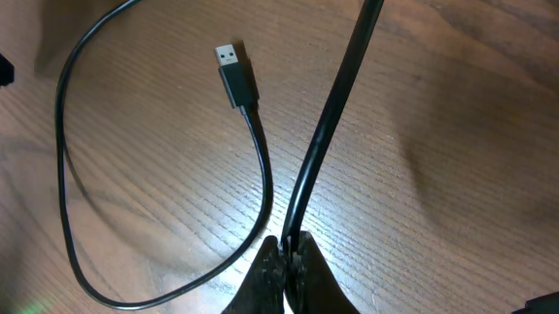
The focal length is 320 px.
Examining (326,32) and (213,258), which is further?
(213,258)

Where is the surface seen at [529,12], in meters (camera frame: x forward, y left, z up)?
(0.153, -0.123, 0.072)

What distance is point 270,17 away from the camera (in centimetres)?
19.6

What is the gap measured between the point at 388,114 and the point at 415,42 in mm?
41

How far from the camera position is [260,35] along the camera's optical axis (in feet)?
0.653

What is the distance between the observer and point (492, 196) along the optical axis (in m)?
0.162

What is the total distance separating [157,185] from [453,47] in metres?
0.207

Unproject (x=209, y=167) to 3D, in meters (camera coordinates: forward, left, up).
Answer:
(0.215, 0.048, -0.007)

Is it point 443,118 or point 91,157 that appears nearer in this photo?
point 443,118

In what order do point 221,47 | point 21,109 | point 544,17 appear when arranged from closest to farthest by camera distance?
1. point 544,17
2. point 221,47
3. point 21,109

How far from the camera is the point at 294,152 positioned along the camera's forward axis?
0.642 ft

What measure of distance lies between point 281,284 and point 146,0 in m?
0.234

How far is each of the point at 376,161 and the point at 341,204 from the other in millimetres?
32

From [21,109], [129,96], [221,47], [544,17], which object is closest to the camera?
[544,17]

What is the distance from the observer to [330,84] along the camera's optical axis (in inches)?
7.33

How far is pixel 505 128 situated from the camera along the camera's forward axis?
0.521 ft

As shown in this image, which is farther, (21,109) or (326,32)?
(21,109)

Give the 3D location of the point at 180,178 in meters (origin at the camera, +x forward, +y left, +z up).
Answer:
(0.223, 0.070, -0.015)

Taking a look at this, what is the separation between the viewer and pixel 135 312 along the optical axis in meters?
0.241

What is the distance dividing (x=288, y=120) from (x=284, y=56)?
0.039m

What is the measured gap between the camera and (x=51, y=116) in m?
0.262

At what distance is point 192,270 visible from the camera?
22.4 centimetres

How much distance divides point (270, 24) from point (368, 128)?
89mm
